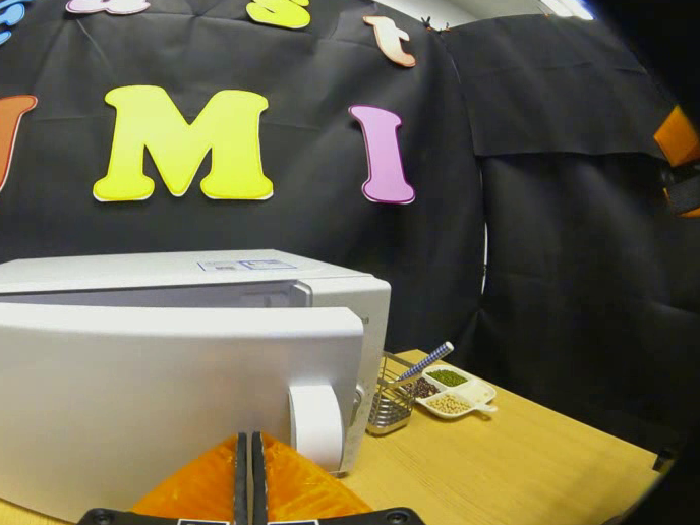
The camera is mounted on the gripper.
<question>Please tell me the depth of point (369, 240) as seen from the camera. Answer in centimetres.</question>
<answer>75.8</answer>
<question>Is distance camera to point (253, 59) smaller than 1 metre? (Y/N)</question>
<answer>Y.</answer>
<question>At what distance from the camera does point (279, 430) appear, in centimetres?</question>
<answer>13.2</answer>
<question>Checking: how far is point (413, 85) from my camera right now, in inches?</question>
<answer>33.0</answer>
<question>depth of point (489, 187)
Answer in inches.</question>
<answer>38.0</answer>
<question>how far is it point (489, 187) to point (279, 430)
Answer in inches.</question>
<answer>40.7</answer>
